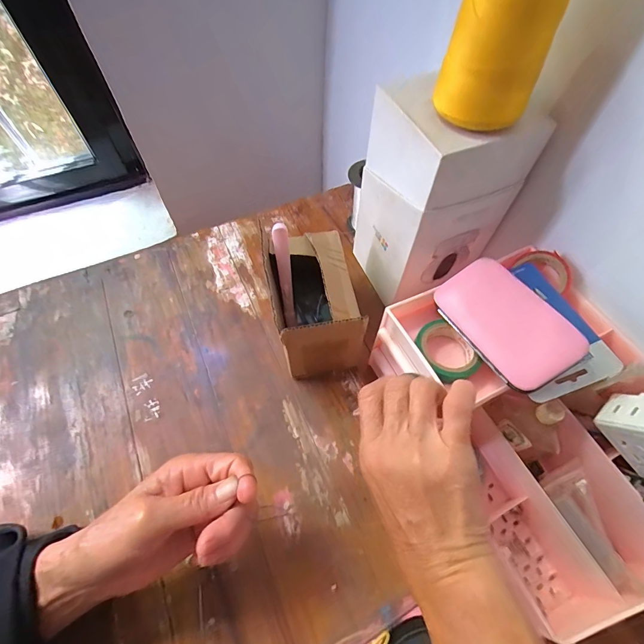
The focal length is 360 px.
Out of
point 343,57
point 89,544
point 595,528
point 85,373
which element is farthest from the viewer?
point 343,57

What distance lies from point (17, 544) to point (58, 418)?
14.3 centimetres

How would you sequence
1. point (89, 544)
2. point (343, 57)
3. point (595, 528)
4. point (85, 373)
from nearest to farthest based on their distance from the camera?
point (89, 544)
point (595, 528)
point (85, 373)
point (343, 57)

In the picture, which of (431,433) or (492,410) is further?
(492,410)

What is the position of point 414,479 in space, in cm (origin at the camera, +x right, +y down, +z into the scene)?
(5.6, 9.6, 21.6)

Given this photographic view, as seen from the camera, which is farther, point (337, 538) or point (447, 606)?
point (337, 538)

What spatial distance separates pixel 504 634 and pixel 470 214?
0.293m

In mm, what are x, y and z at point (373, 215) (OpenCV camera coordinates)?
(57, -118, 395)

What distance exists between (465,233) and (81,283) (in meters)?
0.457

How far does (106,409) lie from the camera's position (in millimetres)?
375

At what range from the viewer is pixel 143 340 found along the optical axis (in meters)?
0.414

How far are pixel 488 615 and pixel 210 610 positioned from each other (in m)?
0.232

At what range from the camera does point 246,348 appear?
41.4 cm

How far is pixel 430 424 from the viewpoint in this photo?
223mm

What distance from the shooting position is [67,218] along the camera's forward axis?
713mm

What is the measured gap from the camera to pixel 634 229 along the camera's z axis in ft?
1.745

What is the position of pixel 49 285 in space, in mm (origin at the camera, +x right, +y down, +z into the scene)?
(-337, -46, 441)

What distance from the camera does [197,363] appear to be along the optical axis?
403 millimetres

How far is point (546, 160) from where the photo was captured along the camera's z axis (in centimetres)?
29.9

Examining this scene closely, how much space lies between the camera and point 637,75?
429 mm

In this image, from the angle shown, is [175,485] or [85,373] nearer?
[175,485]

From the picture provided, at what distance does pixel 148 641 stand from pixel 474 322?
37.0 centimetres

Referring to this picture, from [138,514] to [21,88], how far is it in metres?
1.931
